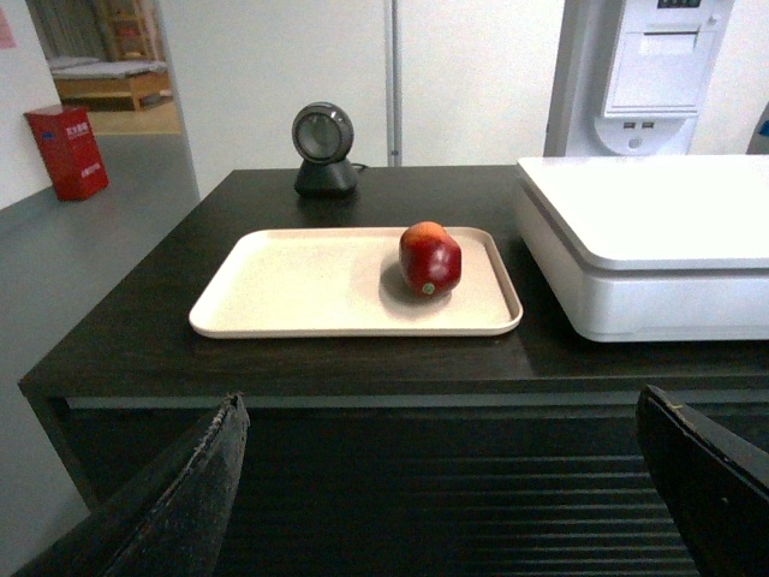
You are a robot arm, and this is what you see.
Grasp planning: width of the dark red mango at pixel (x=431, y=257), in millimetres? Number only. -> 58
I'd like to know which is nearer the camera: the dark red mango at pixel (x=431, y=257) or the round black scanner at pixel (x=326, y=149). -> dark red mango
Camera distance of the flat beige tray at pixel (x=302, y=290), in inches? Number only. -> 19.5
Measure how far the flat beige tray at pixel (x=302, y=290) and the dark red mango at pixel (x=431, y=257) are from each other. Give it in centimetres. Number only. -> 14.1
